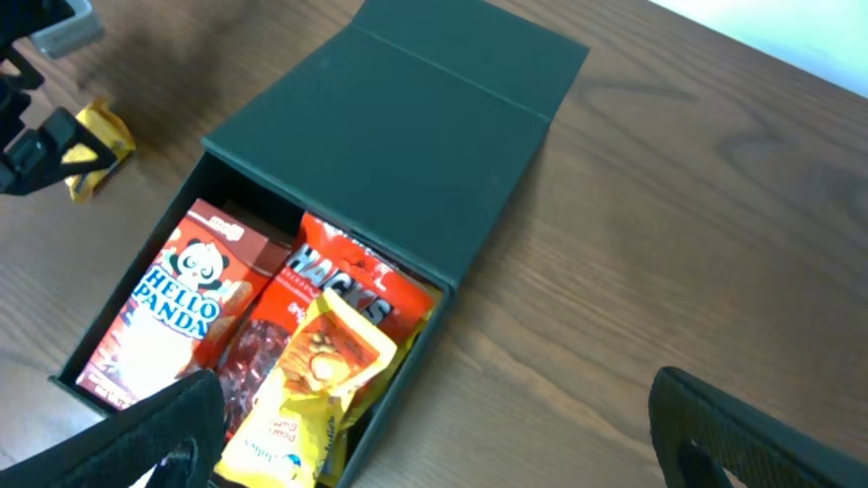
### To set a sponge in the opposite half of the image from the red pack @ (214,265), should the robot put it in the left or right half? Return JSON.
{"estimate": "right"}

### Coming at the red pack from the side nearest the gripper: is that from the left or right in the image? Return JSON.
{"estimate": "right"}

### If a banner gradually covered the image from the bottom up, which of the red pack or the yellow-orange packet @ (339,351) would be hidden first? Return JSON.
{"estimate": "the yellow-orange packet"}

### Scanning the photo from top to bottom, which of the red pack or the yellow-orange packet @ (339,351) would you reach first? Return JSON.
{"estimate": "the red pack"}

